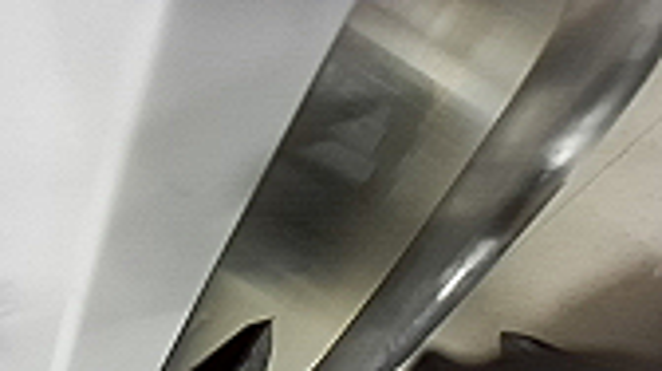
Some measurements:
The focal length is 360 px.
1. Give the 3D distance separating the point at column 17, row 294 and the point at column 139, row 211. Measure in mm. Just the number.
47
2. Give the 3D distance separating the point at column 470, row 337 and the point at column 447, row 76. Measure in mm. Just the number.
819
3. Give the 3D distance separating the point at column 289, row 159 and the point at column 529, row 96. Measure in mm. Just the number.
71
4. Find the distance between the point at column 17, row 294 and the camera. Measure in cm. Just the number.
9.8
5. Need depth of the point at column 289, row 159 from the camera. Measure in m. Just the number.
0.112
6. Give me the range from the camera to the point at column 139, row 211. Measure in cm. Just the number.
8.8
